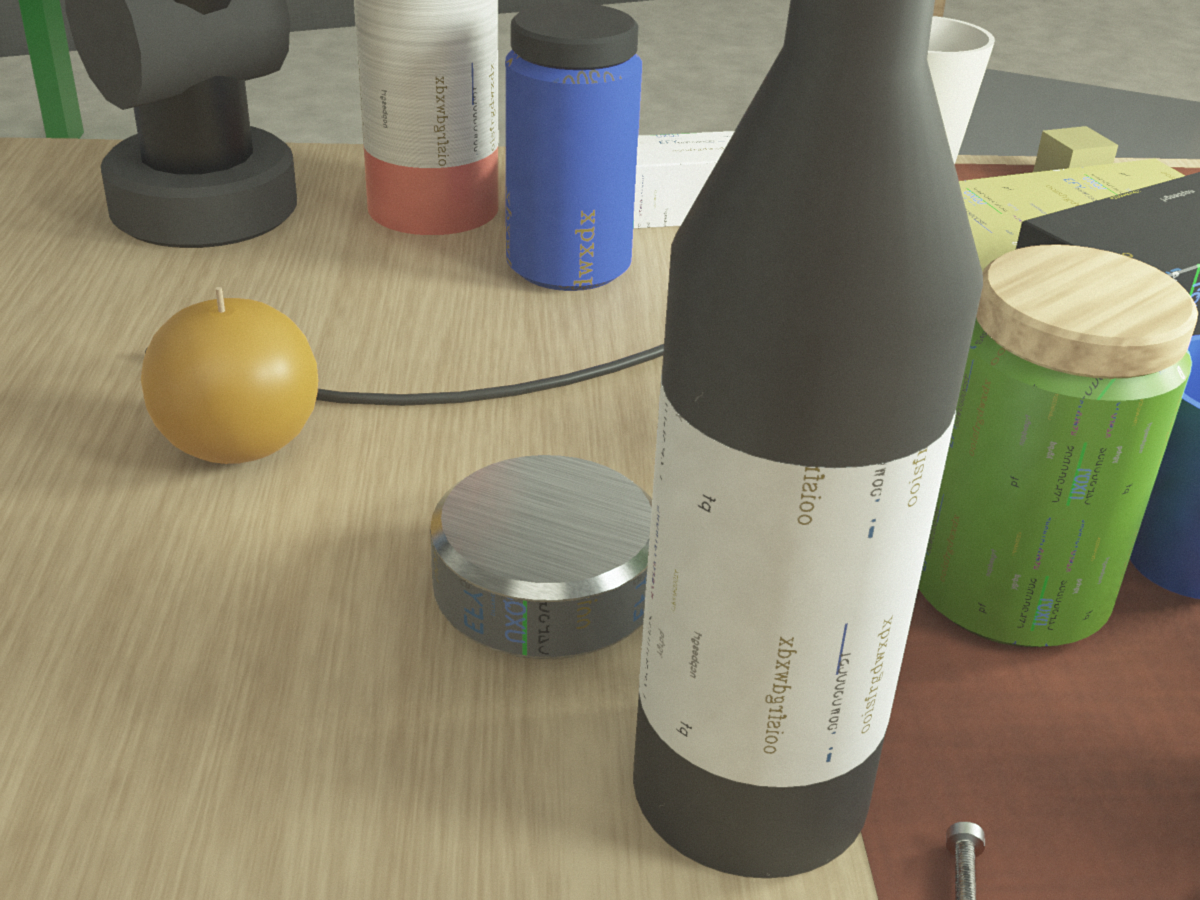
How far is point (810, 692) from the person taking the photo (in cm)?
36.4

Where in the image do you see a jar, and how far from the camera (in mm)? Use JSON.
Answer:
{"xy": [571, 144], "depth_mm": 662}

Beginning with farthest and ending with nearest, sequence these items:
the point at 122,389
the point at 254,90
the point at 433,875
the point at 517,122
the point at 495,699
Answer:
the point at 254,90
the point at 517,122
the point at 122,389
the point at 495,699
the point at 433,875

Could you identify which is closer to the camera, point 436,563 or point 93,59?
point 436,563

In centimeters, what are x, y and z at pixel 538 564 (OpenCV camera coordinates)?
(-2.1, 4.0, 47.1)

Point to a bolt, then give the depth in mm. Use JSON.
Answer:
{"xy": [965, 855], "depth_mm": 406}

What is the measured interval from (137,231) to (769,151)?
52.3 cm

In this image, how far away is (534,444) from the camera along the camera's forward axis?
1.949 feet

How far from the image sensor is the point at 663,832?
16.37 inches

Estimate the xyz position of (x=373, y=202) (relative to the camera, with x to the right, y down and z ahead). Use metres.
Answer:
(-0.128, -0.140, 0.770)

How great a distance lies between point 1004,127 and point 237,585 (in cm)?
139.4

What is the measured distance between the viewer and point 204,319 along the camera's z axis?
0.544 m

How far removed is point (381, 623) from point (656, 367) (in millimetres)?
216

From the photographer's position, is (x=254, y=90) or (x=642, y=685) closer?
(x=642, y=685)

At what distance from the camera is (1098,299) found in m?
0.443

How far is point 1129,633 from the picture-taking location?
50.4 centimetres

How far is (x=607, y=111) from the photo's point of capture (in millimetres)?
657

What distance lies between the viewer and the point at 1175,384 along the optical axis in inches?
17.22

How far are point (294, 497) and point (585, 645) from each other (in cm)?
15.2
